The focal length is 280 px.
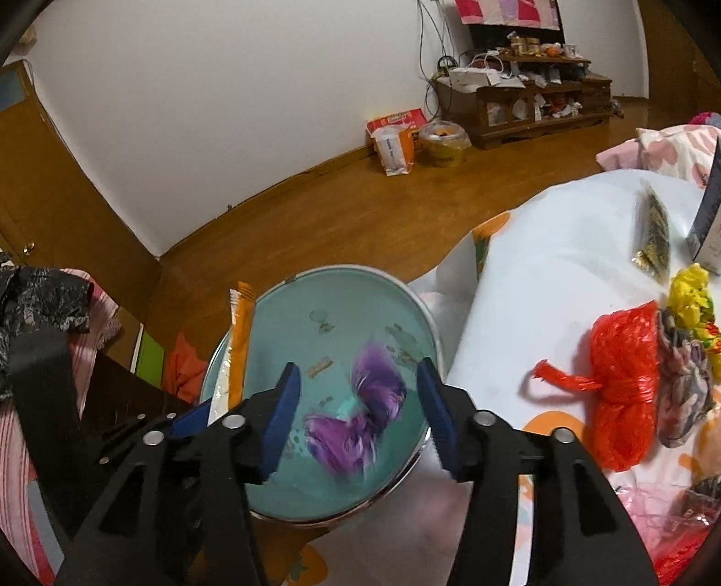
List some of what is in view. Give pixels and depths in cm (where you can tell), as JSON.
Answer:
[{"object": "basin", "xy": [323, 511], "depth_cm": 14.3}, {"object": "white cloth-covered table", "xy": [557, 289], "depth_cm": 16.6}, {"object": "red plastic bag", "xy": [625, 389]}, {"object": "purple wrapper", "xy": [360, 419]}]

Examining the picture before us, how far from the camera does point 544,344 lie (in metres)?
0.15

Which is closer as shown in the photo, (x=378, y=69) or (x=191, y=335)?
(x=191, y=335)

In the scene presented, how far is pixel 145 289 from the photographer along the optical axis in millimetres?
1580

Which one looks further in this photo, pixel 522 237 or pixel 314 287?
pixel 314 287

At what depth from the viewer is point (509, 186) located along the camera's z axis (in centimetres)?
117.0

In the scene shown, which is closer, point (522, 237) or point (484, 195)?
point (522, 237)

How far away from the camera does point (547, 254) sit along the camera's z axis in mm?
184

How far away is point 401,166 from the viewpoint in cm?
145.3

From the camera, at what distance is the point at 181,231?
1831 millimetres

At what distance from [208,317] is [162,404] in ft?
2.43

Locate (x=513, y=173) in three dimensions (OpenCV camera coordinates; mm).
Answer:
(793, -617, 1218)

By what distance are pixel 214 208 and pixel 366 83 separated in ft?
4.43

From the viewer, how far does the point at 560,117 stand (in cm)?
127.9

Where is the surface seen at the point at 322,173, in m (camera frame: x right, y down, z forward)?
(-0.255, -0.812, 1.789)

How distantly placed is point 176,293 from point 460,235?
1654 millimetres

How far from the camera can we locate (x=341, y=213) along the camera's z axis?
1.42m

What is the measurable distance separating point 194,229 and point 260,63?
128.9 cm
